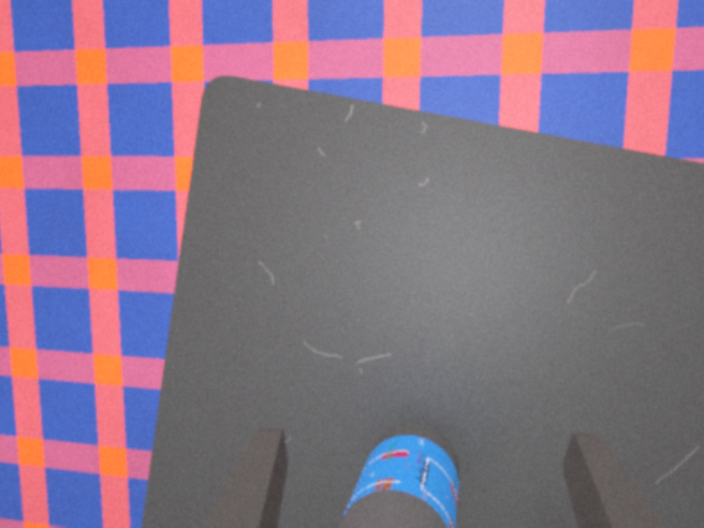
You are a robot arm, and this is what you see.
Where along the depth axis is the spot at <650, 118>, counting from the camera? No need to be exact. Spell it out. Twenty-three centimetres.
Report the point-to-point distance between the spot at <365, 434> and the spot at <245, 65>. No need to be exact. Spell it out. Twenty-one centimetres.
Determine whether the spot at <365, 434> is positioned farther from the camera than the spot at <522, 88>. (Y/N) Y.
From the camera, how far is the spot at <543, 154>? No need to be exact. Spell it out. Twenty-four centimetres.
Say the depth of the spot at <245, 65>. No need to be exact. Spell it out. Twenty-eight centimetres.
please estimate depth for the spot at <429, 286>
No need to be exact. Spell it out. Twenty-seven centimetres.
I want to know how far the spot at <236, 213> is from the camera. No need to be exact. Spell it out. Twenty-nine centimetres.
